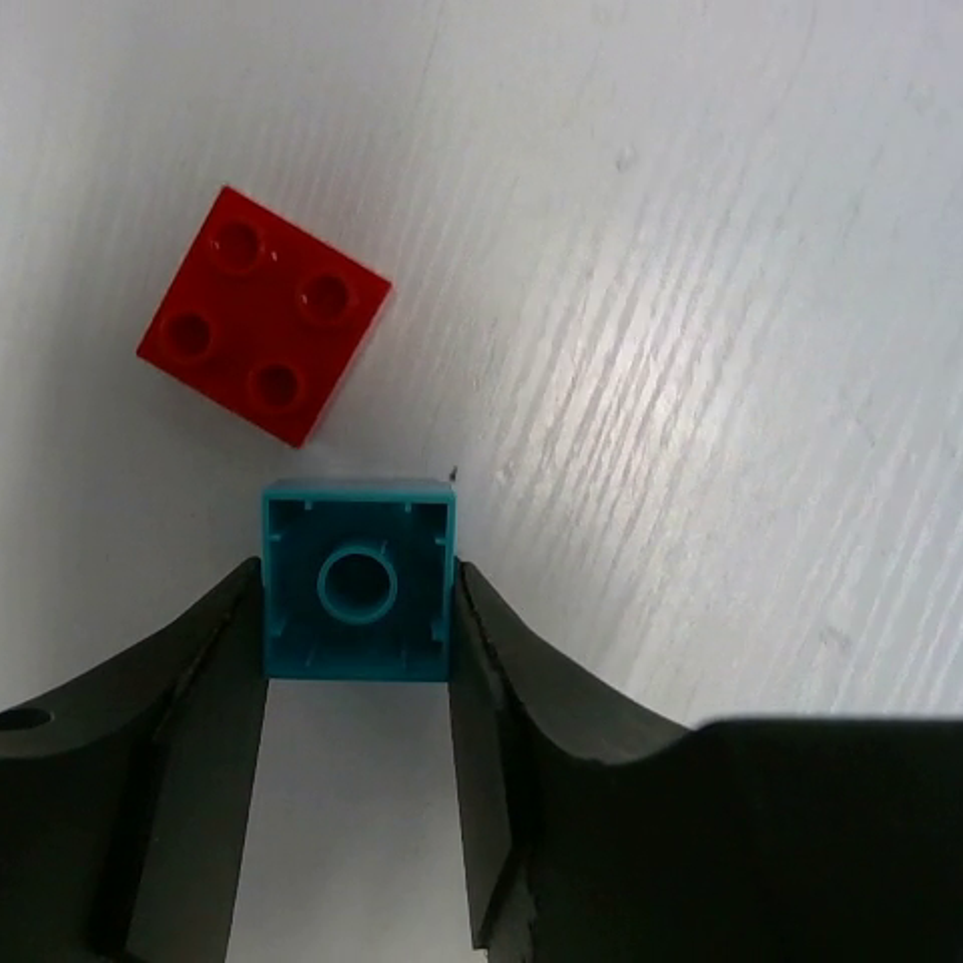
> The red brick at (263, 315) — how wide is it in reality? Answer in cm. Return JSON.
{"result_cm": 3.0}
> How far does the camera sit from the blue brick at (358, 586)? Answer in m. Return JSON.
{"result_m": 0.131}
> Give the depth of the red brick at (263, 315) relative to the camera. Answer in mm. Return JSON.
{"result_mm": 125}
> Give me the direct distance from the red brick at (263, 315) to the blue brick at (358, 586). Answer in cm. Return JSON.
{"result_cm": 4.7}
